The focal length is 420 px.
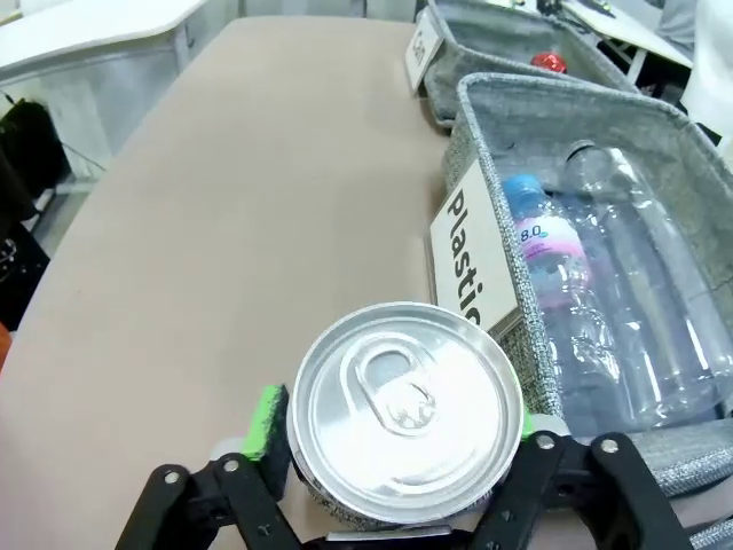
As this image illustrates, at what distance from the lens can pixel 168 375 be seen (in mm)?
221

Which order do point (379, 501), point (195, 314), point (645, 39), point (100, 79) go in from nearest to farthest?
point (379, 501)
point (195, 314)
point (100, 79)
point (645, 39)

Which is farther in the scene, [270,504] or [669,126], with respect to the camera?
[669,126]

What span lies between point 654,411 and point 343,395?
0.215 metres

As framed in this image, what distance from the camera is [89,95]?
1.220 meters

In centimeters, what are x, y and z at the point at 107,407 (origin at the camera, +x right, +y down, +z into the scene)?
(-15.2, 7.4, 20.3)

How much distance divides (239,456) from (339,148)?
31.3cm

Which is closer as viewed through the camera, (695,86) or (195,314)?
(195,314)

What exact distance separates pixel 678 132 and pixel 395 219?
26.9 cm

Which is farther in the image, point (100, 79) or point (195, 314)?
point (100, 79)

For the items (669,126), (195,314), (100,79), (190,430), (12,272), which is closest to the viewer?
(190,430)

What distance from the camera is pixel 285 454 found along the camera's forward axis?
0.116 meters

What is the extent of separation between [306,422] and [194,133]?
14.44 inches

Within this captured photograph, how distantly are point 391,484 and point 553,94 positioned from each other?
0.312 meters

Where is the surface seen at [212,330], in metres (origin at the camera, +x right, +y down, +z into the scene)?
(-0.095, 0.030, 0.242)

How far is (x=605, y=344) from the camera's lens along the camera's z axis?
0.193m

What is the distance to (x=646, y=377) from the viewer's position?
0.707ft

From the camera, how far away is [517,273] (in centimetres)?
17.0

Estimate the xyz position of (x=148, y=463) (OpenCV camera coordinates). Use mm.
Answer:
(-117, 98, 188)

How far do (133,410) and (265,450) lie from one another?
14.9cm

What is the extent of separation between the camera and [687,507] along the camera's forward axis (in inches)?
7.04

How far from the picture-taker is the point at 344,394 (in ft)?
0.310

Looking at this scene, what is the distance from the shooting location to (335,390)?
0.095m
